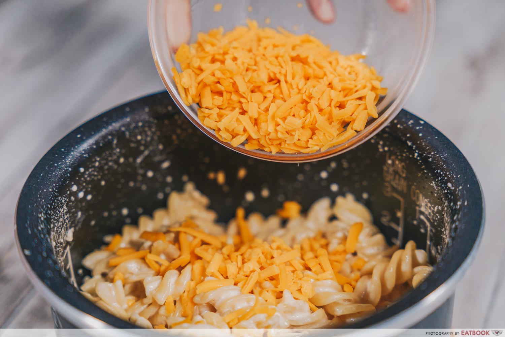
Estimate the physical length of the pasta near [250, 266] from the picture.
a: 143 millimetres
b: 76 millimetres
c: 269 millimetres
a: 143 millimetres
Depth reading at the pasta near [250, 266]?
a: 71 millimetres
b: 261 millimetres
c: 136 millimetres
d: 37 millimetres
b: 261 millimetres
